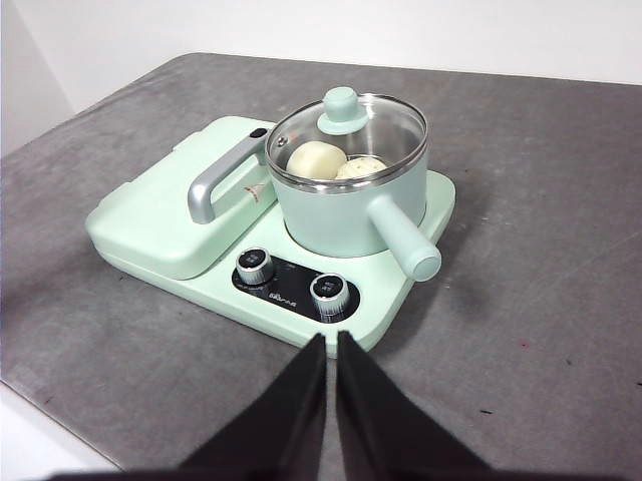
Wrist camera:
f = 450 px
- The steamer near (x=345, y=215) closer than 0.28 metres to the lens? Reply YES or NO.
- NO
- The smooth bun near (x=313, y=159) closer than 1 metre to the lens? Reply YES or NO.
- YES
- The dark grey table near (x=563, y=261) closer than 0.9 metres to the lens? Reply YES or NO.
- YES
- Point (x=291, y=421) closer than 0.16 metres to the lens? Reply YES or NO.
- YES
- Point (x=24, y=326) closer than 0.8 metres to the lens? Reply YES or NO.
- YES
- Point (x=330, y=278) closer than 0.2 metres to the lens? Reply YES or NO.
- NO
